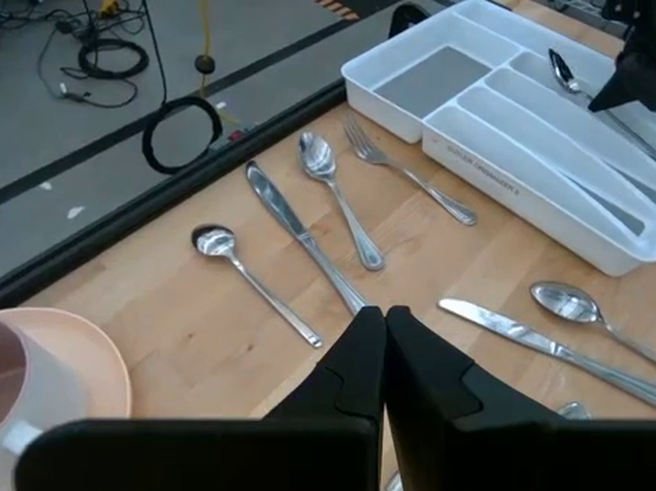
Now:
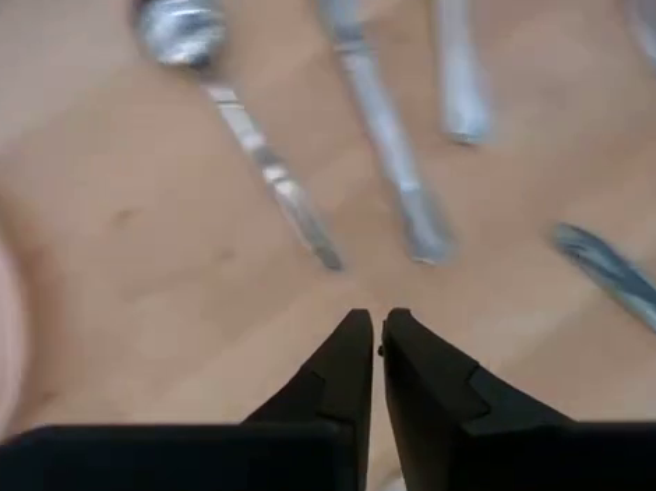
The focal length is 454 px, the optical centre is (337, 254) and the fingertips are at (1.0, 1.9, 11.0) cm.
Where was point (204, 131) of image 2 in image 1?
[233, 286]
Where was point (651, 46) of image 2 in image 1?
[455, 213]
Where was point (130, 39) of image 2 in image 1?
[187, 255]
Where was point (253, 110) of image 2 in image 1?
[258, 273]
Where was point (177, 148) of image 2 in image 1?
[219, 296]
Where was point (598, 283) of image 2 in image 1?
[480, 327]
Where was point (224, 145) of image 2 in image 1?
[245, 291]
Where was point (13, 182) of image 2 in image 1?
[124, 327]
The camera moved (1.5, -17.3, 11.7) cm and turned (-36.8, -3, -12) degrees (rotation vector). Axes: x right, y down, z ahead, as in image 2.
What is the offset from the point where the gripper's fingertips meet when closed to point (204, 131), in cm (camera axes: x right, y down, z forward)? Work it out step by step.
Same point in image 1: (233, 286)
Lens distortion: small
Corrected for the turn = (233, 286) rotated by (36.8, 3, 12) degrees = (270, -61)
Shift in y = -61 − 131 = -192 px
Pixels from centre = -61 − 254 = -315 px
Depth = (focal length × move down − pixels from centre × move ahead) / shift = (454 × (-17.3) − (-315) × 11.7) / (-192) = (-7854.2 − (-3685.5)) / (-192) = -4168.7 / (-192) = 21.7 cm
Right of the camera = (x − centre x) × depth / focal length = (204 − 337) × 21.7 / 454 = -6.4 cm
Down from the camera = (y − centre y) × depth / focal length = (131 − 254) × 21.7 / 454 = -5.9 cm
From the fingertips = (right, down, depth) − fingertips = (-6.4, -5.9, 21.7) − (1.0, 1.9, 11.0) = (-7.4, -7.8, 10.7) cm
If I closed now, would that point be between the fingertips? no
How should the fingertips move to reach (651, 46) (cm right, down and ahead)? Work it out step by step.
Same point in image 1: (455, 213)
Lens distortion: small
Corrected for the turn = (455, 213) rotated by (36.8, 3, 12) degrees = (569, -112)
Shift in y = -112 − 46 = -158 px
Pixels from centre = -112 − 254 = -366 px
Depth = (focal length × move down − pixels from centre × move ahead) / shift = (454 × (-17.3) − (-366) × 11.7) / (-158) = (-7854.2 − (-4282.2)) / (-158) = -3572 / (-158) = 22.6 cm
Right of the camera ≈ 15.9 cm
Down from the camera ≈ -10.5 cm
From the fingertips = (right, down, depth) − fingertips = (15.9, -10.5, 22.6) − (1.0, 1.9, 11.0) = (14.9, -12.4, 11.6) cm
If I closed now, would that point be between the fingertips? no
